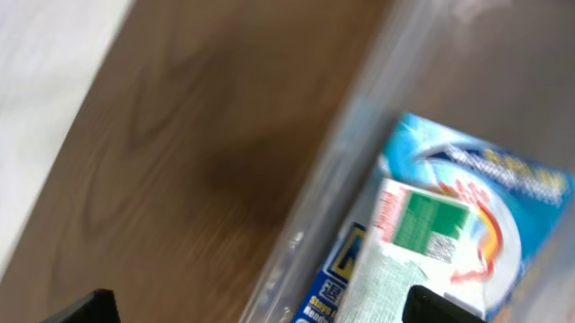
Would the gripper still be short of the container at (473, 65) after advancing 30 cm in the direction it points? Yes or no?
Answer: no
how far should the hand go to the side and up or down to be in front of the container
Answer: 16 cm to the right, 4 cm up
